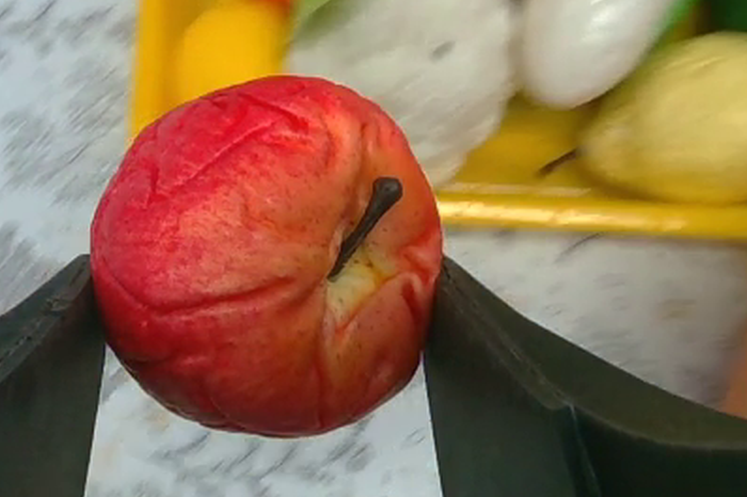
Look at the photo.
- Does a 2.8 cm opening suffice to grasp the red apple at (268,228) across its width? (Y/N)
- N
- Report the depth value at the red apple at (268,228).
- 4.7 in
